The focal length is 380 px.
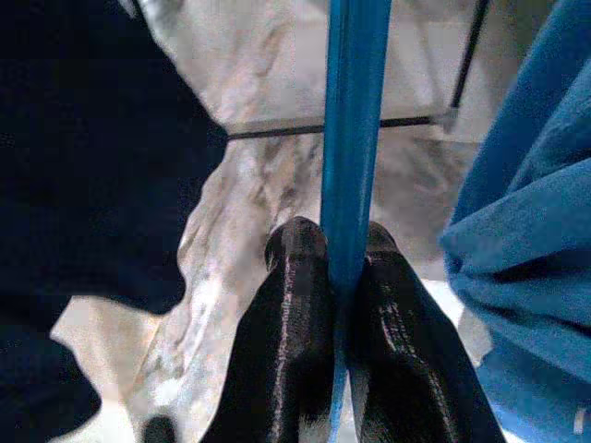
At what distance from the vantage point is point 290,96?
87.3 cm

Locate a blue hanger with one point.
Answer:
(354, 138)

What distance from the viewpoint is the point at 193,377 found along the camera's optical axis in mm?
731

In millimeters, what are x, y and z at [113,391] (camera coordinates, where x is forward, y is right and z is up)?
(748, -367, -351)

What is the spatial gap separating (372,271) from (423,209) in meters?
0.760

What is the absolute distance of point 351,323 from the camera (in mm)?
74

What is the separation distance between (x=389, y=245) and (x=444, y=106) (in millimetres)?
859

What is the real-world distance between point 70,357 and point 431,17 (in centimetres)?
98.1

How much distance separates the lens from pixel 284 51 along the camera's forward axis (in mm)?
902

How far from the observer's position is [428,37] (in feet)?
2.877

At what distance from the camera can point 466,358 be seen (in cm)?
6.1

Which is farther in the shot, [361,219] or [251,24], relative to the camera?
[251,24]

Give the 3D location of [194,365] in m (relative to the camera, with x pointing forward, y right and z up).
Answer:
(0.738, -0.201, -0.293)

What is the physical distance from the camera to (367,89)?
6.3 cm

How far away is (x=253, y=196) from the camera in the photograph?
2.690 feet

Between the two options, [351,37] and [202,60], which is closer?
[351,37]

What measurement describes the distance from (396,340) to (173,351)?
783mm
